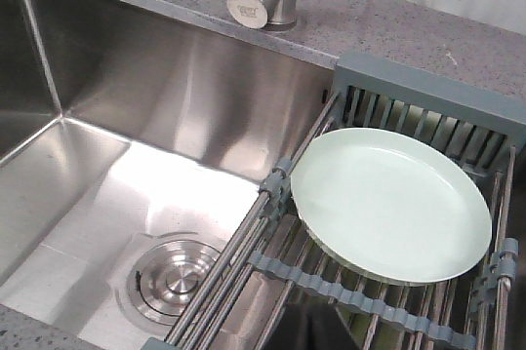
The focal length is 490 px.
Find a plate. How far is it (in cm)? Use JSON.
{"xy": [391, 209], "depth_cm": 42.5}
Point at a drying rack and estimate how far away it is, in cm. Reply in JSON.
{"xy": [482, 129], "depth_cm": 44.8}
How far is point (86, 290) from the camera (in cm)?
48.1
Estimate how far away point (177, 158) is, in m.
0.612
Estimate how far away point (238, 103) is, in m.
0.531
